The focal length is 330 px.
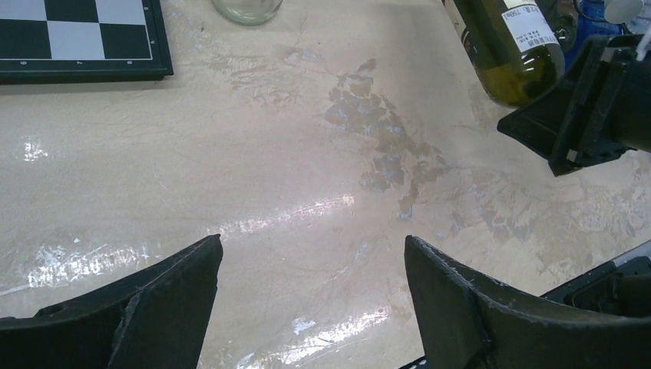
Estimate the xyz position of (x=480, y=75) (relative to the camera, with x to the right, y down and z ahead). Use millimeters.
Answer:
(157, -117, 343)

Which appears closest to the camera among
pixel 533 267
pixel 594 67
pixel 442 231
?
pixel 594 67

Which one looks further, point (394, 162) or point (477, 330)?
point (394, 162)

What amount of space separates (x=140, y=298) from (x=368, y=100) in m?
0.35

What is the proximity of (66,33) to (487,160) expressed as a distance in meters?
0.47

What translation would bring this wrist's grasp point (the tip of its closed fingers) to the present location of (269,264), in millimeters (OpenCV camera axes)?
(-47, 45, 151)

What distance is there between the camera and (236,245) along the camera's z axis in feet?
0.96

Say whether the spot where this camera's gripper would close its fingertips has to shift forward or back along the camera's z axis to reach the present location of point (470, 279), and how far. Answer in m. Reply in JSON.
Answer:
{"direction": "back", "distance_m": 0.056}

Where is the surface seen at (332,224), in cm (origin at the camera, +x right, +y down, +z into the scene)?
(0.2, 3.7, 33.2)

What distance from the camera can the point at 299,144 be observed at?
34.3cm

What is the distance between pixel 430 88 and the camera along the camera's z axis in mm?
437

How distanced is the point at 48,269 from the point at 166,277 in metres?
0.22

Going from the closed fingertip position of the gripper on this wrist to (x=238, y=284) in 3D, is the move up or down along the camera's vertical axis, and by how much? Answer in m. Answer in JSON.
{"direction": "down", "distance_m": 0.059}

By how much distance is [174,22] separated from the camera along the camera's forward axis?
0.33 metres

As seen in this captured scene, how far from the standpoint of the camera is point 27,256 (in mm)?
237

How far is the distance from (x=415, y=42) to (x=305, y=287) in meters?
0.35

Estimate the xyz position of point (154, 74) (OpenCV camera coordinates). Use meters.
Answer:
(-0.155, -0.100, 0.289)

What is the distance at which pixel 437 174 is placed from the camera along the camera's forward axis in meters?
0.40

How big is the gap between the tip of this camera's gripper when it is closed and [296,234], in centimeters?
17.1

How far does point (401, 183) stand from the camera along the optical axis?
37.7cm

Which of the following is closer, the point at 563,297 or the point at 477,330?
the point at 477,330

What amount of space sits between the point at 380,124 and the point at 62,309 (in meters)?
0.35

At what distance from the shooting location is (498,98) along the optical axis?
0.34 meters

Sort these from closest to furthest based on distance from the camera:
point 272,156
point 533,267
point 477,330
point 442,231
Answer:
point 477,330 → point 272,156 → point 442,231 → point 533,267

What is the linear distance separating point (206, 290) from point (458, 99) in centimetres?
42.5

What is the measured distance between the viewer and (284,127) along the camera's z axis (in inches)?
13.47

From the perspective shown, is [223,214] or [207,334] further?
[223,214]
